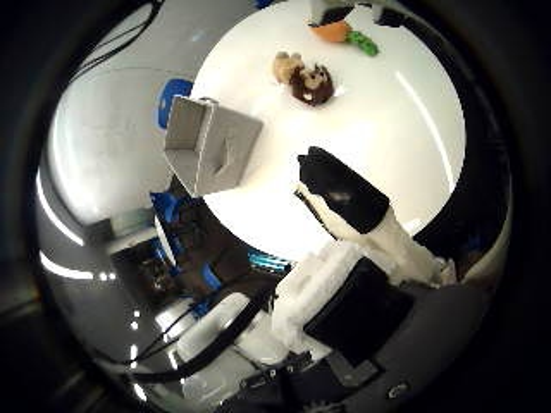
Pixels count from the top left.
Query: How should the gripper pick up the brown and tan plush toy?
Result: Grip its soft body gently
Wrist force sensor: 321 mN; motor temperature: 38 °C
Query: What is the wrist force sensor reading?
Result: 321 mN
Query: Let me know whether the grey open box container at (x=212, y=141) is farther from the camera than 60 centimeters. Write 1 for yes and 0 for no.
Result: 0
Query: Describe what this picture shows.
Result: A fisheye view of a robot arm over a round white table with a grey box, a brown and tan plush toy, and an orange and green toy on it.
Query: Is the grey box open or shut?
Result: Open
